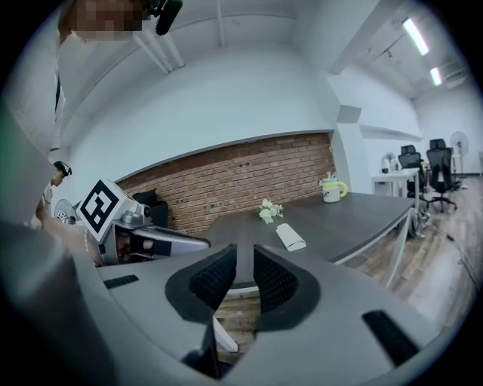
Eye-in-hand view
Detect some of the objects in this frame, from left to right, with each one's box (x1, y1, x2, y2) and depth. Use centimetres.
1. black office chair: [133, 189, 169, 228], 103.7 cm
2. white flower bunch: [258, 199, 283, 224], 70.6 cm
3. yellow and white mug: [321, 179, 348, 203], 65.7 cm

